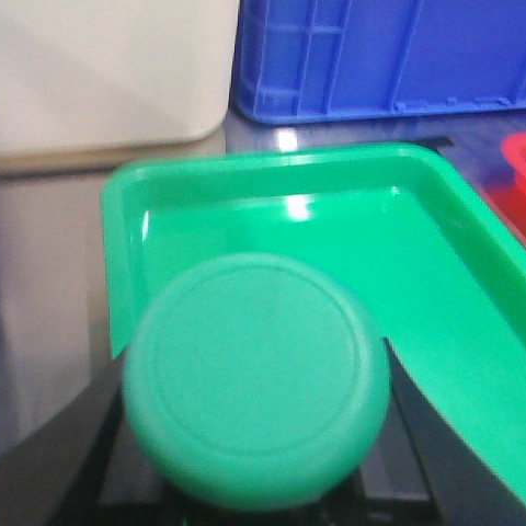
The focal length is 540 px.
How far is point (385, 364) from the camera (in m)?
0.078
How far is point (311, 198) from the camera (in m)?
0.422
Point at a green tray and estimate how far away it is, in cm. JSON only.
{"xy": [498, 350], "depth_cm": 32.6}
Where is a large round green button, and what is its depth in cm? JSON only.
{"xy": [256, 388], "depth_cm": 7.3}
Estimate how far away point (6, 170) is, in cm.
41.8
